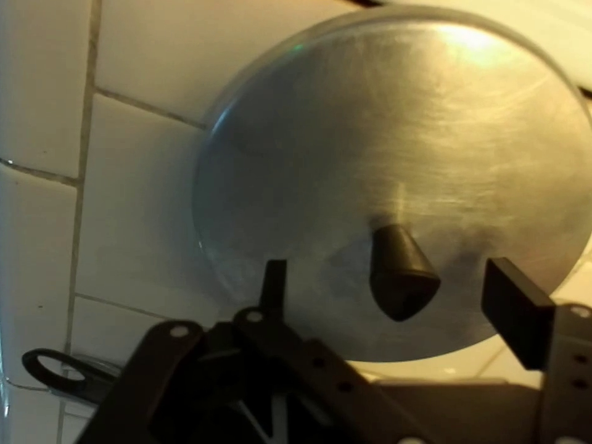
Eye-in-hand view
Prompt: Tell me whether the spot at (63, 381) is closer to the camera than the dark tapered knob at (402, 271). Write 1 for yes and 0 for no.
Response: 0

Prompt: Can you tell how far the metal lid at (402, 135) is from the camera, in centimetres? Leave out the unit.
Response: 14.5

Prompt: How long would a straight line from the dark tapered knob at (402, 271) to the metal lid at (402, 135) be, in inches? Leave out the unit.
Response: 1.7

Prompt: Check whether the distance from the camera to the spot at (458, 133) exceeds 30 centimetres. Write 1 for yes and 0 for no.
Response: 0

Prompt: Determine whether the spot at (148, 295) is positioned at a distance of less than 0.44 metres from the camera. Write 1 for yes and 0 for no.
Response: 1

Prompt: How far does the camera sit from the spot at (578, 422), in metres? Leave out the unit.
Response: 0.073

